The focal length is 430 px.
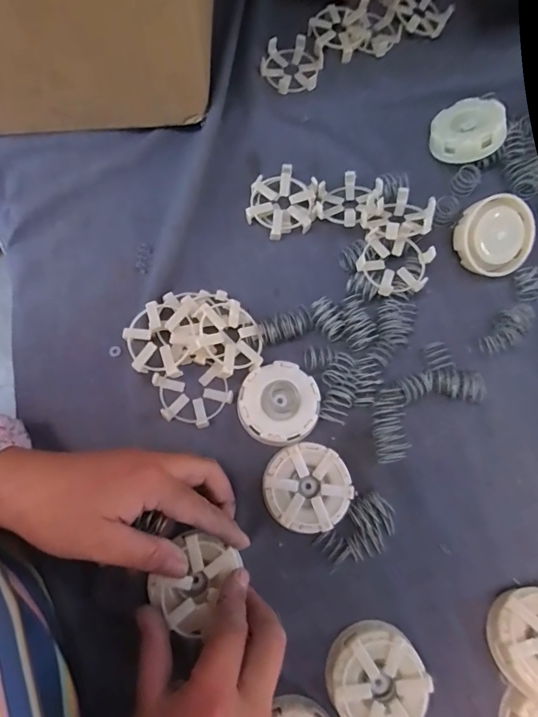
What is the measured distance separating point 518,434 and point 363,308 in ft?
0.551

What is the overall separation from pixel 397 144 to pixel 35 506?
17.74 inches

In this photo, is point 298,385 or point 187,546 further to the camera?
point 298,385

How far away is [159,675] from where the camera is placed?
9.71 inches

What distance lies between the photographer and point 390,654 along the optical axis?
0.287 metres

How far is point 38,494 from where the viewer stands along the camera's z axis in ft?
0.846

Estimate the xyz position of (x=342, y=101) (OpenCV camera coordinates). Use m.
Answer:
(0.075, -0.265, 0.438)

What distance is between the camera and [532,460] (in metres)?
0.351

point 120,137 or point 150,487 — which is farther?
point 120,137

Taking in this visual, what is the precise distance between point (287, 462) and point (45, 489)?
0.537ft

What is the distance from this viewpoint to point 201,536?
30.6cm

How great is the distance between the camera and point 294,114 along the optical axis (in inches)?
16.99

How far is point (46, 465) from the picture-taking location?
27.1 cm

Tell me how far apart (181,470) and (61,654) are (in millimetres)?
141

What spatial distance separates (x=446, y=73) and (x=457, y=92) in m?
0.024

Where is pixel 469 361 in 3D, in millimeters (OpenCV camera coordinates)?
(173, 3, 367)

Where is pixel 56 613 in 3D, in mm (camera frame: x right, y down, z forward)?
(-146, 176, 294)

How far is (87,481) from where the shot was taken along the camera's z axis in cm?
26.4

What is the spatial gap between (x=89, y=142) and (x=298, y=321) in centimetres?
27.0

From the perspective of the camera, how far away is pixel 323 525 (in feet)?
1.018

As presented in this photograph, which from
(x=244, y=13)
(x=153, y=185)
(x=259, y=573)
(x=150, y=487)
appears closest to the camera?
(x=150, y=487)

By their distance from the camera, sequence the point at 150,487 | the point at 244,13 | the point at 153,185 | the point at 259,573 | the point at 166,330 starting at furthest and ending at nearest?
the point at 244,13, the point at 153,185, the point at 166,330, the point at 259,573, the point at 150,487
